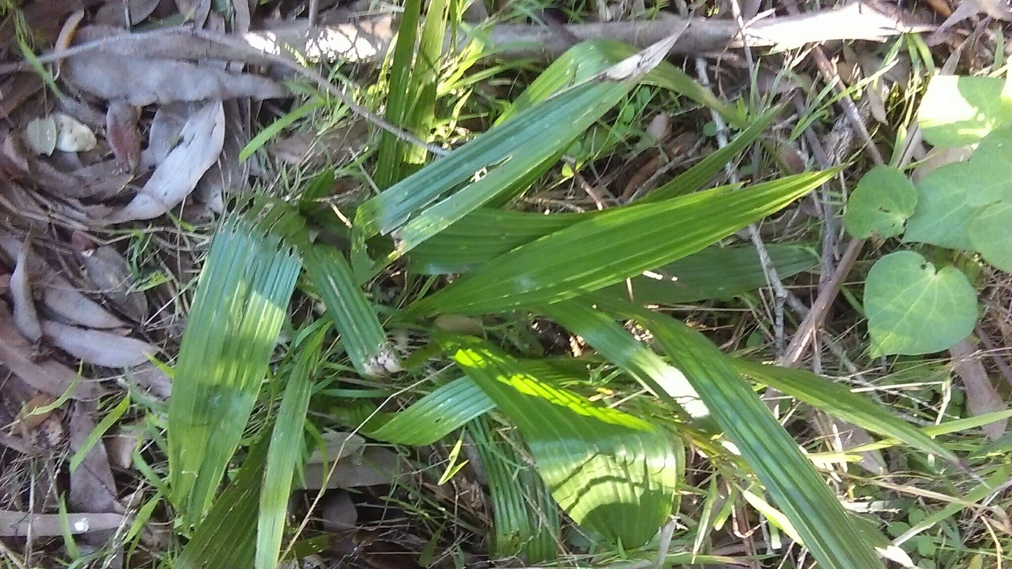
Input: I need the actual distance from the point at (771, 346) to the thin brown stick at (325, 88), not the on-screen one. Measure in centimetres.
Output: I get 37.5 cm.
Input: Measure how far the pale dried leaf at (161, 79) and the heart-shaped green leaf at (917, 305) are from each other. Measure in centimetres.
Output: About 55.6 cm, straight-line.
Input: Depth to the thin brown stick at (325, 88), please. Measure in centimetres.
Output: The camera is 61.1 cm from the thin brown stick at (325, 88).
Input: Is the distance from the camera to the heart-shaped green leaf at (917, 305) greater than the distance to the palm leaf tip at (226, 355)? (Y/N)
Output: Y
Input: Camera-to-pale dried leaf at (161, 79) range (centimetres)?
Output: The camera is 62.1 cm from the pale dried leaf at (161, 79).
